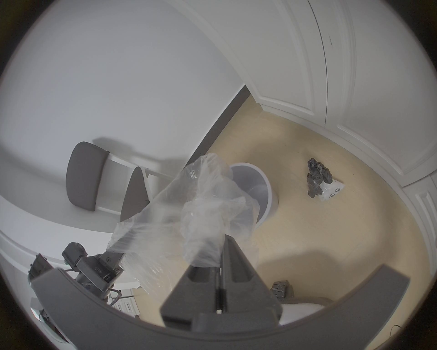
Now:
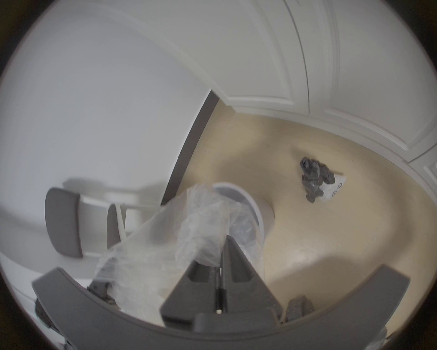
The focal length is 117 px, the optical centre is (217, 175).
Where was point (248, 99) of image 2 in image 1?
[276, 101]
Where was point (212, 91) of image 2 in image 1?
[245, 86]
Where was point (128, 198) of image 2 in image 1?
[151, 165]
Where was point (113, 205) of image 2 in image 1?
[139, 168]
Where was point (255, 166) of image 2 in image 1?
[271, 160]
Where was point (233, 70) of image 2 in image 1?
[270, 76]
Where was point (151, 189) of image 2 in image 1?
[173, 161]
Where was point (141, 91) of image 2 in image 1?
[183, 73]
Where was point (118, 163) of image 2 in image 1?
[150, 133]
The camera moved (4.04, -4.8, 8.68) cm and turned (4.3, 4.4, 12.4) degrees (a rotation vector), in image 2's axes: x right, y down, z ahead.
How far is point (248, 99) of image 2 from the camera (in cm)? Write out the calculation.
Same point in image 1: (276, 101)
Lens distortion: too large to triangulate
Depth ≈ 42.1 cm
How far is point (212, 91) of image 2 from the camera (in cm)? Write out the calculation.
Same point in image 1: (245, 86)
Lens distortion: too large to triangulate
Depth ≈ 68.4 cm
